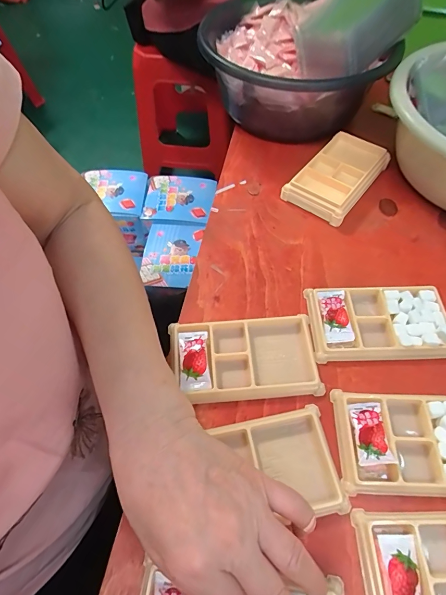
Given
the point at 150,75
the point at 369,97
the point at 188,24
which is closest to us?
the point at 369,97

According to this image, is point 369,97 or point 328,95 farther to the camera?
point 369,97

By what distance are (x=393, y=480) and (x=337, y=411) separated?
0.06 m

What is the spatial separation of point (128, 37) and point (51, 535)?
9.034ft

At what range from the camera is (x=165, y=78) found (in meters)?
1.02

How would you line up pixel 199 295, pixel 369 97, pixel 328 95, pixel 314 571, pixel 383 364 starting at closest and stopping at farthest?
pixel 314 571 < pixel 383 364 < pixel 199 295 < pixel 328 95 < pixel 369 97

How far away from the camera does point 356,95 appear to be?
0.45 meters

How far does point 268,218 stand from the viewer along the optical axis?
421 millimetres

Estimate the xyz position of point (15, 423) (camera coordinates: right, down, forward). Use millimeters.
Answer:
(-131, 80, 217)

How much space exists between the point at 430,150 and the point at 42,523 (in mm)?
482

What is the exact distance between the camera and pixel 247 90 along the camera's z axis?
1.431 ft

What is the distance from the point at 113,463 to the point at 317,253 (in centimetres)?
29.0

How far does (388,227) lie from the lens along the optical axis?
41.0 centimetres

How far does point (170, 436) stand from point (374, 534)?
0.17m

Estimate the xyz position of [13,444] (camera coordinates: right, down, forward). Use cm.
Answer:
(-13.4, 9.4, 21.9)

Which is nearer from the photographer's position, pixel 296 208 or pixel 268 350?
pixel 268 350

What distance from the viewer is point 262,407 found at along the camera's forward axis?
0.30 meters

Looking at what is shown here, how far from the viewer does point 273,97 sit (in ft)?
1.39

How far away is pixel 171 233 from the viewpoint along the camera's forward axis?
76.2 cm

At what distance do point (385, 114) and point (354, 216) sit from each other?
0.757ft

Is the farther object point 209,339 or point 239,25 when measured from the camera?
point 239,25

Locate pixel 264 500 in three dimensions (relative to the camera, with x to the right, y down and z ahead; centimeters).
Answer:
(2.6, 12.8, 21.5)

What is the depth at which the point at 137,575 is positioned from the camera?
0.24m
